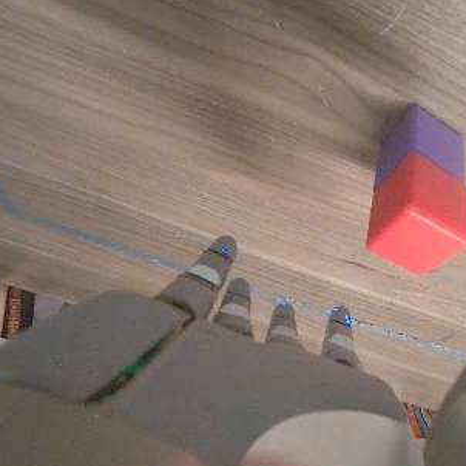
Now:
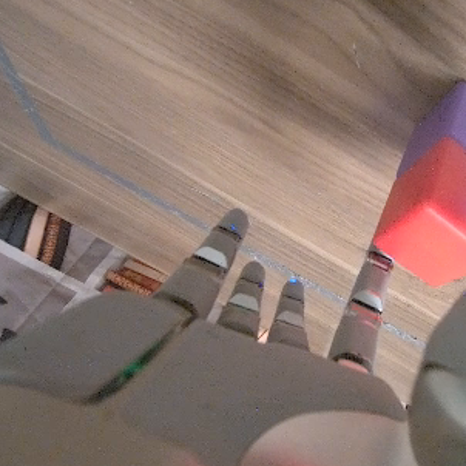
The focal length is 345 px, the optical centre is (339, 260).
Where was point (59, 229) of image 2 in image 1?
[21, 302]
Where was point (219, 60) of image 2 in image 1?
[197, 114]
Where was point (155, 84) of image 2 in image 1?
[132, 142]
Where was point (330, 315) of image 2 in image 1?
[318, 329]
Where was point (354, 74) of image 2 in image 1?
[322, 111]
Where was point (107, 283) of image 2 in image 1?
hidden
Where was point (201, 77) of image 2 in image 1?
[179, 131]
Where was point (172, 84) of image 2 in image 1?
[149, 140]
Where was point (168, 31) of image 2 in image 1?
[146, 95]
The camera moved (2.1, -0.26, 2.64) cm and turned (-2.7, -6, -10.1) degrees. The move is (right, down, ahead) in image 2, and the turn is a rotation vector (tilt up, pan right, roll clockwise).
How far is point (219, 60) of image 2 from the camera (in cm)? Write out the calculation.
Same point in image 1: (197, 114)
Lens distortion: small, but non-square pixels can throw off triangulation
Depth ~ 22.1 cm
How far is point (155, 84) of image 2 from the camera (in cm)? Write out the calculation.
Same point in image 1: (132, 142)
Lens distortion: small, but non-square pixels can throw off triangulation
Depth ~ 25.9 cm
